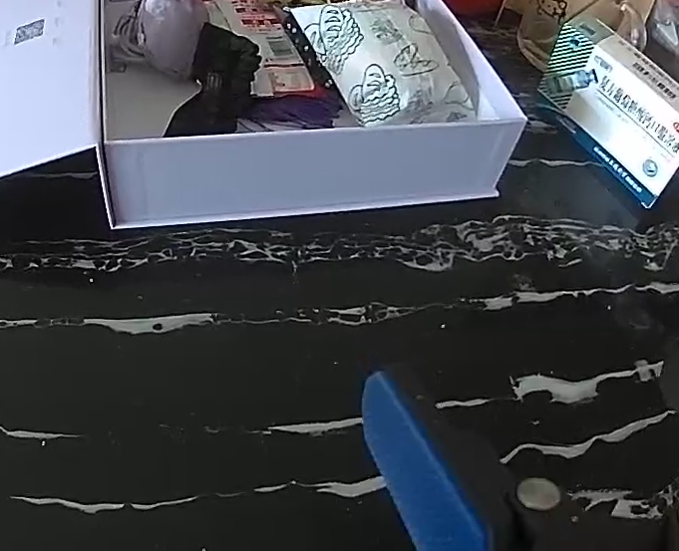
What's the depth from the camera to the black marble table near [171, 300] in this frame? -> 28.5 cm
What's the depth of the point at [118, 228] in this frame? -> 30.0 cm
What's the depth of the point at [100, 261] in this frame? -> 28.7 cm
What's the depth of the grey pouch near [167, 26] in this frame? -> 33.2 cm
